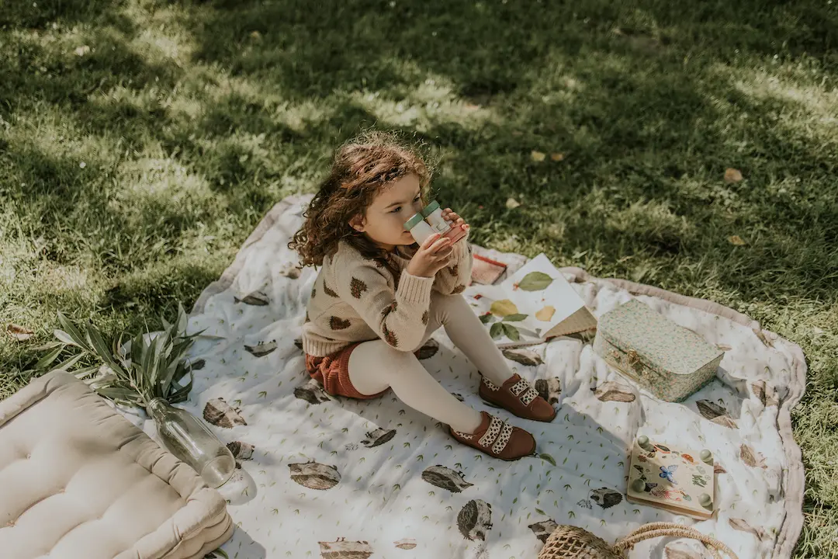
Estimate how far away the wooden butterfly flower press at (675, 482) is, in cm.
235.2
